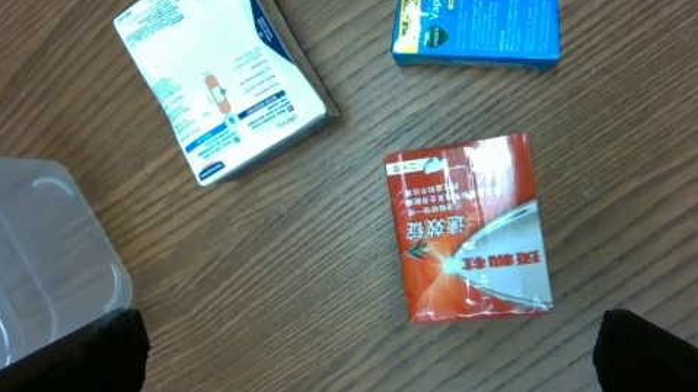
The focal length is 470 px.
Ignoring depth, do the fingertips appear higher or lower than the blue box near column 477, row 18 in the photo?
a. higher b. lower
b
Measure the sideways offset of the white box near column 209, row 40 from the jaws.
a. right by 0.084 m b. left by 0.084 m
b
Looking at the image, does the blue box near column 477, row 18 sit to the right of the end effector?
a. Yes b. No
a
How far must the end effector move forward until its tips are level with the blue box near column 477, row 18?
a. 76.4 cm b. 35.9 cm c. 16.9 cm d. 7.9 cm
c
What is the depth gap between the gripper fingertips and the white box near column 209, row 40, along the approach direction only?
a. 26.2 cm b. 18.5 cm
b
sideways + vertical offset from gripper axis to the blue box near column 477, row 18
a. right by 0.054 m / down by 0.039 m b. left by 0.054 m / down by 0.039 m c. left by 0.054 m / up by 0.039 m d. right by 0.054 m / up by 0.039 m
d
